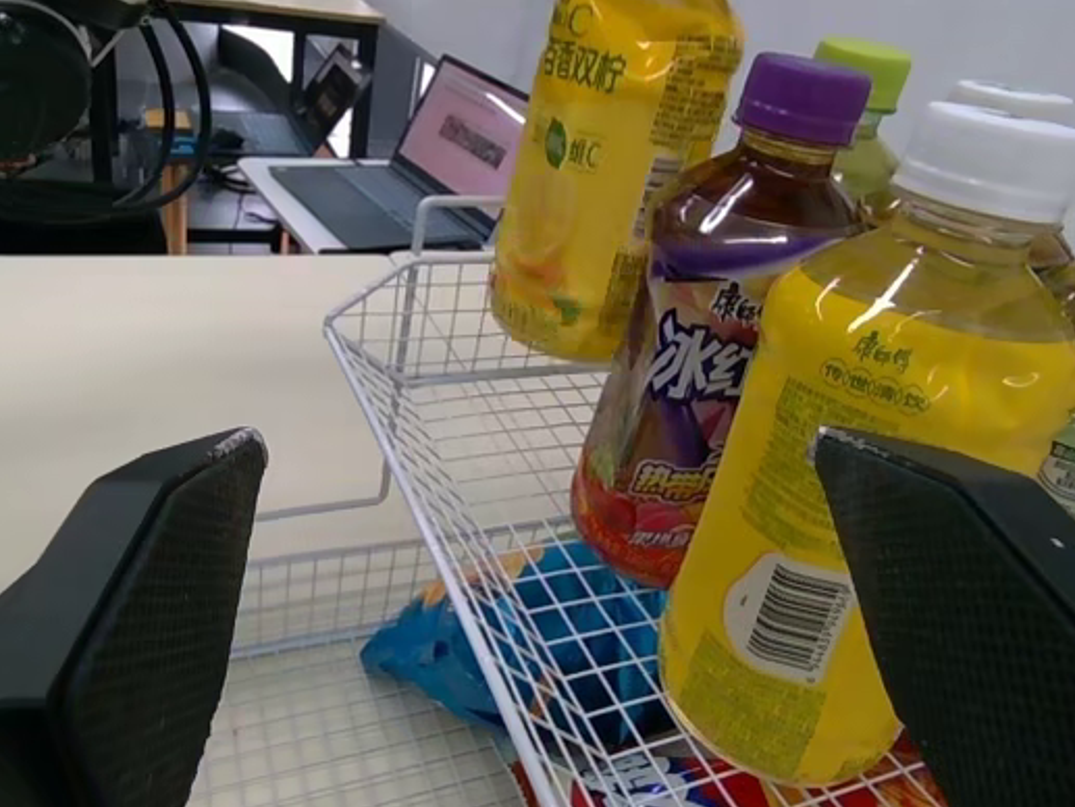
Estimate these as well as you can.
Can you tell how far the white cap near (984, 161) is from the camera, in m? 0.139
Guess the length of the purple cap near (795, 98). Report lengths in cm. 2.7
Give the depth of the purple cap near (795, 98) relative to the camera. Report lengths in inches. 7.3
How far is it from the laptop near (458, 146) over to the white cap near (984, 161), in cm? 118.5
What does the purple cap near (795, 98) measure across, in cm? 1.7
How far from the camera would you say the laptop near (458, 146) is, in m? 1.272
